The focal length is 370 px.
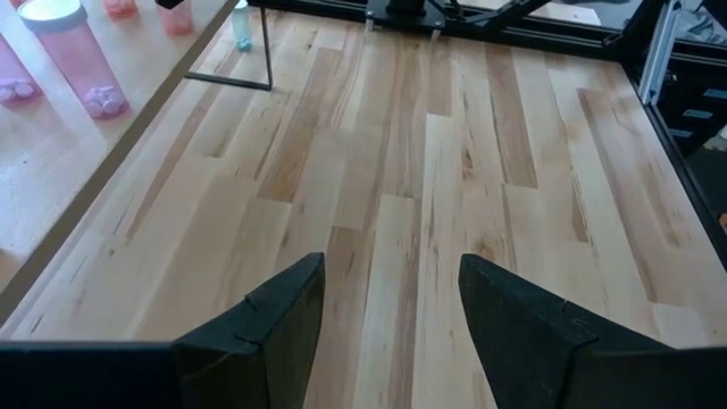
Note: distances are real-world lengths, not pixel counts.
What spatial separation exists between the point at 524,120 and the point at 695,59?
1.125ft

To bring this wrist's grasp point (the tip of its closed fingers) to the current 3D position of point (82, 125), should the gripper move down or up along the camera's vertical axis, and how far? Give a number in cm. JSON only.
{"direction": "up", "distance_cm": 6.8}

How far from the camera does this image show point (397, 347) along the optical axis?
1.000 ft

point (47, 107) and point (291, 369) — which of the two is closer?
point (291, 369)

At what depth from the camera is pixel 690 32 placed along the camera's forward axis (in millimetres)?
619

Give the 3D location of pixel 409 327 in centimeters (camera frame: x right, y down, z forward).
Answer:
(3.7, 10.3, 31.5)

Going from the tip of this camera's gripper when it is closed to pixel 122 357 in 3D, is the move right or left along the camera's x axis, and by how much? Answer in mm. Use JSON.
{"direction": "left", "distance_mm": 33}

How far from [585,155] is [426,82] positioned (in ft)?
0.750

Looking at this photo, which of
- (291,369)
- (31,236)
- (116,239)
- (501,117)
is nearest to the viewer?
(291,369)

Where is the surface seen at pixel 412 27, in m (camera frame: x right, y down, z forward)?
(0.074, -0.285, 0.579)

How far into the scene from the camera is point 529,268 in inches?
14.10

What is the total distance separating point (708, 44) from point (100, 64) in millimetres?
831

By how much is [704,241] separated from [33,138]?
59.5 centimetres

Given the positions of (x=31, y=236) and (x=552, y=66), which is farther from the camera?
(x=552, y=66)

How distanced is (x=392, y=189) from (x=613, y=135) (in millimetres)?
324

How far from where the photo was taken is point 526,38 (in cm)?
58.3

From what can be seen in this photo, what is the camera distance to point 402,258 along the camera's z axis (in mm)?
353

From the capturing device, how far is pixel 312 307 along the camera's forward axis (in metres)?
0.087

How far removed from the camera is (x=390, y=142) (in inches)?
17.42

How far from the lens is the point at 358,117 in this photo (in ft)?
1.520

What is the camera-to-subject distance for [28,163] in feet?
0.650

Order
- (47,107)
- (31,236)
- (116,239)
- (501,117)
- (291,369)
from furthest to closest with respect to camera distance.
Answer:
(501,117), (116,239), (47,107), (31,236), (291,369)

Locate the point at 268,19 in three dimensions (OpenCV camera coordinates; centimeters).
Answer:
(-15.4, -29.7, 57.8)

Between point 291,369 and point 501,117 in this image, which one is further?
point 501,117

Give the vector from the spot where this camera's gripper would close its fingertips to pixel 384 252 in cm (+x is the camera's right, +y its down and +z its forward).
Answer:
(0.7, 2.4, 24.6)

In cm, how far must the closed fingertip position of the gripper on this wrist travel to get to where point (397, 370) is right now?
21.6

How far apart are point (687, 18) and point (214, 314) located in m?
0.750
